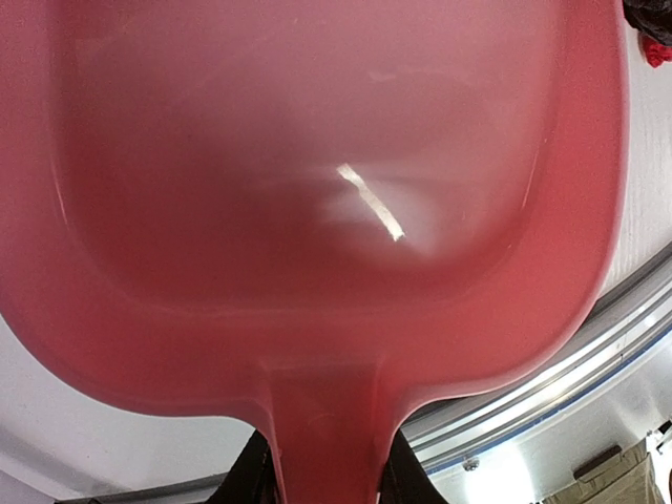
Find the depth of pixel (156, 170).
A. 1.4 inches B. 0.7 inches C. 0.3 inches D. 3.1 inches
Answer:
D. 3.1 inches
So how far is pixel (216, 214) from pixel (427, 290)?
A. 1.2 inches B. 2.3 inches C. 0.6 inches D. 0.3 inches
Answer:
B. 2.3 inches
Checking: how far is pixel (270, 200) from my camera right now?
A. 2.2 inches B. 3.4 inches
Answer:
B. 3.4 inches
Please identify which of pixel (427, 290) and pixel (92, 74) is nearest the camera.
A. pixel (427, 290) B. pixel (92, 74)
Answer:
B. pixel (92, 74)
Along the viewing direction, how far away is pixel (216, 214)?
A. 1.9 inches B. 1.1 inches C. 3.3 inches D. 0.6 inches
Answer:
C. 3.3 inches
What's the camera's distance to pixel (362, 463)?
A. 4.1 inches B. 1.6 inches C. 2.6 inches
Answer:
C. 2.6 inches
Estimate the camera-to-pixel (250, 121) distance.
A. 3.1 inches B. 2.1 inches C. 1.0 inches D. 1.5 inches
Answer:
A. 3.1 inches
